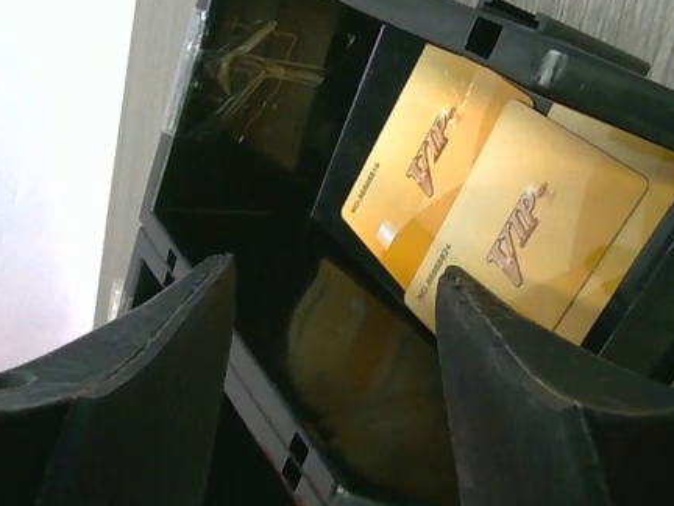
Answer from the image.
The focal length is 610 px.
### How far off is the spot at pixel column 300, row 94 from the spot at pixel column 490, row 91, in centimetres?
7.6 cm.

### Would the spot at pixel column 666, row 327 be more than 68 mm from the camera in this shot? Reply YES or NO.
YES.

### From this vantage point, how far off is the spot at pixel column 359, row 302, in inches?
9.0 in.

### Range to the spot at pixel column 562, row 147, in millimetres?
182 mm.

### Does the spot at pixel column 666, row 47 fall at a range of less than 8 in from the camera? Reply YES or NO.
YES.

